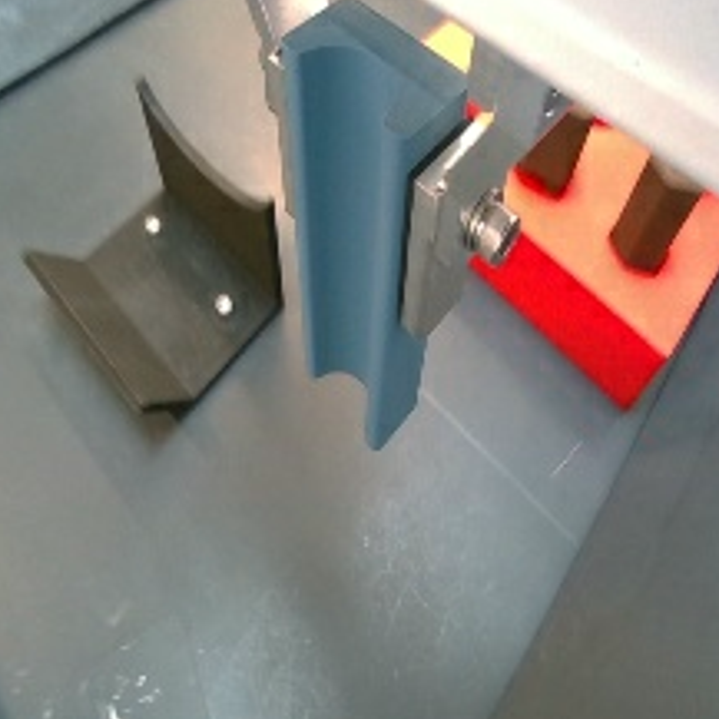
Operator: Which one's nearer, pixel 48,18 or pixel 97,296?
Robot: Pixel 97,296
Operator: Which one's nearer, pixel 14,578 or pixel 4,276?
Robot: Pixel 14,578
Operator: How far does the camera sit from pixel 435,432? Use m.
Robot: 0.313 m
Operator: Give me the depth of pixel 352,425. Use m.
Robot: 0.312 m
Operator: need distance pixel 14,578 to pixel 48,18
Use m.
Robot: 0.357 m
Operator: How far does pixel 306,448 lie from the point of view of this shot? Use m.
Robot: 0.305 m
